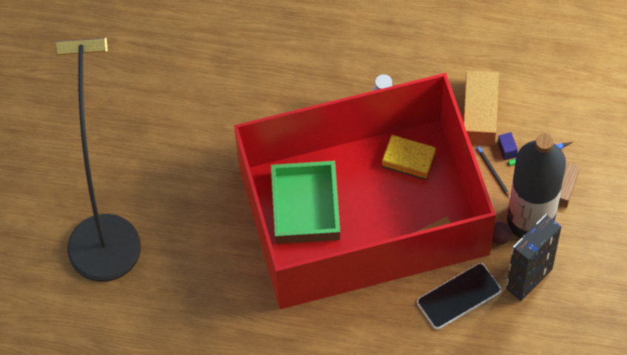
* **lens-to-pixel (395, 229) distance (metres):** 3.6
* **the pencil at (493, 171) depth from viewpoint (metres):** 3.7
* **sensor-to-bottle at (535, 184) distance (metres):** 3.4
* **the box at (533, 257) z distance from camera (metres):** 3.4
